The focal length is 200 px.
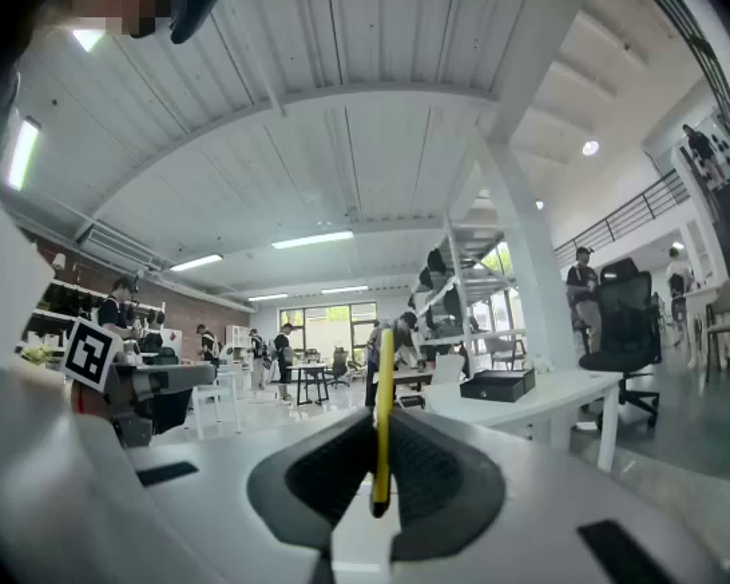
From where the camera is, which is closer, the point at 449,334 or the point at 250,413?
the point at 449,334

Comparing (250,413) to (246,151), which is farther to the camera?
(250,413)

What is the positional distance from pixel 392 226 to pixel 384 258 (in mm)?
1362

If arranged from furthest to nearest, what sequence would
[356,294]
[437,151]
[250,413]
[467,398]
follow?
[356,294]
[250,413]
[437,151]
[467,398]

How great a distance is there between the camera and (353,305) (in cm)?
486.2

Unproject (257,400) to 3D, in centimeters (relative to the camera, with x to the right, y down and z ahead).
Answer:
(-239.9, 230.5, 380.8)

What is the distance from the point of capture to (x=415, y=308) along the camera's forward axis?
3112mm

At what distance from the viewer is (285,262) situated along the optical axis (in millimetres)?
4109

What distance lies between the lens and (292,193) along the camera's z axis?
233.4cm

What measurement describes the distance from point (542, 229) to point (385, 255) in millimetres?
3214

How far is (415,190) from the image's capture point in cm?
241.1

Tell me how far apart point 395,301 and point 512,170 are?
3758 mm

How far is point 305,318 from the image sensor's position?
16.083ft

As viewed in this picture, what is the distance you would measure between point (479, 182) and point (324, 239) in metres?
2.070

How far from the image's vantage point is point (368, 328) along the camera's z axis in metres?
4.676

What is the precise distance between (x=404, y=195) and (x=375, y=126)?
3.506ft

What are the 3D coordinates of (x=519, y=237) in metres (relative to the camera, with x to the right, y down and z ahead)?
(1.061, -0.404, 1.152)

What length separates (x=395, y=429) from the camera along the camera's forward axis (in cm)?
8.9

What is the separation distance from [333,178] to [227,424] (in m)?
3.637

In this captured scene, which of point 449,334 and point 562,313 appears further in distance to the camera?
point 449,334

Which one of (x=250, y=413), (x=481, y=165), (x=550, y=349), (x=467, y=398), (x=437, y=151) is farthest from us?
(x=250, y=413)

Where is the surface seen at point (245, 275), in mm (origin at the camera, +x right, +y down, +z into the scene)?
(-2860, -411, 4517)

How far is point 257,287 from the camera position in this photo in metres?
4.845
